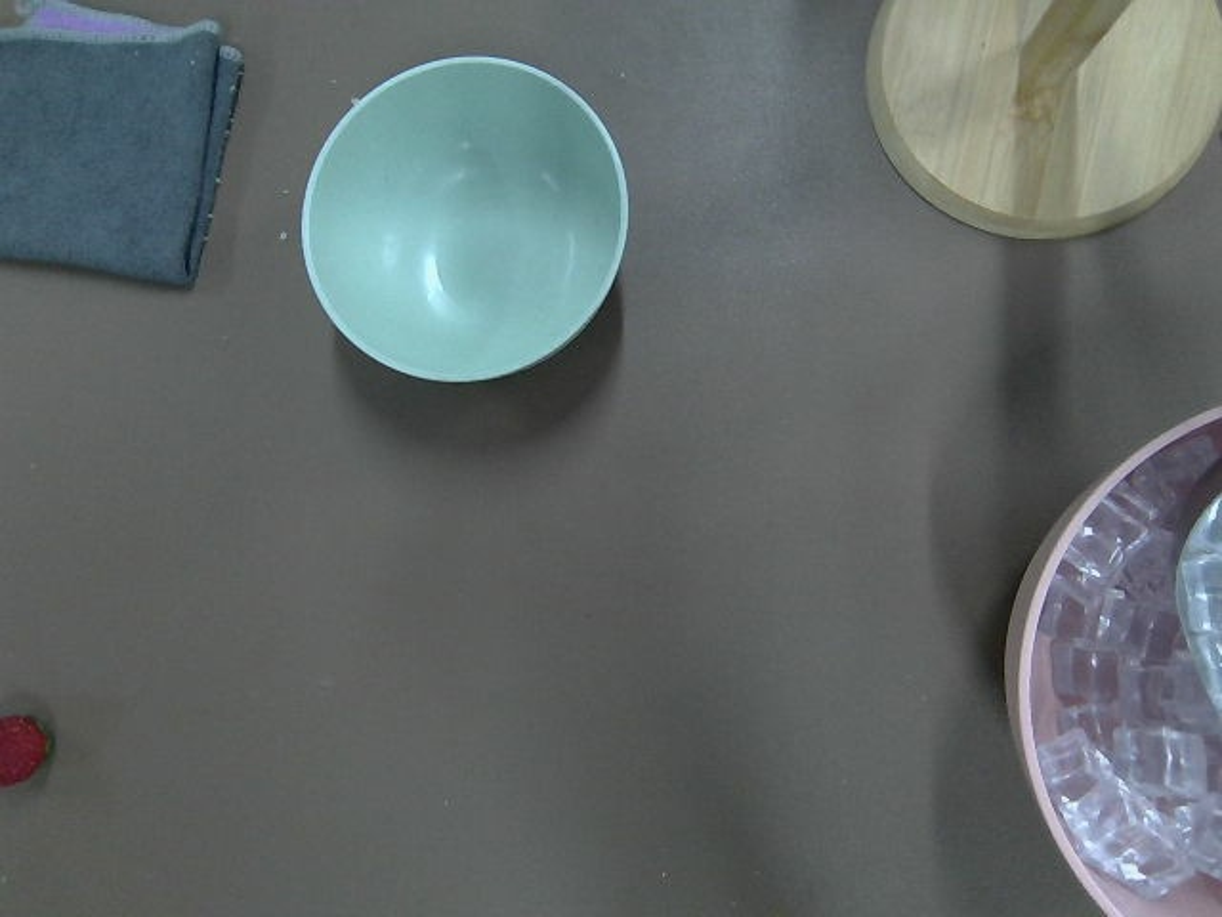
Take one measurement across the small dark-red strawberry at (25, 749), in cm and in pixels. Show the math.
Physical span ≈ 2.8 cm
Edges: (25, 717), (25, 780)
Apparent span = 780 - 717 = 63 px
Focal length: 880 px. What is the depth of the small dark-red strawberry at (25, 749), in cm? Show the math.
Distance = focal length × physical span / apparent span = 880 × 2.8 / 63 = 39.1 cm
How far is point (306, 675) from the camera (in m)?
0.403
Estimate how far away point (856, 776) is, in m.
0.374
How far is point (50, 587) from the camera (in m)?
0.420
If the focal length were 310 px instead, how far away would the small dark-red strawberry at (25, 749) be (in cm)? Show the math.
Distance = focal length × physical span / apparent span = 310 × 2.8 / 63 = 13.8 cm
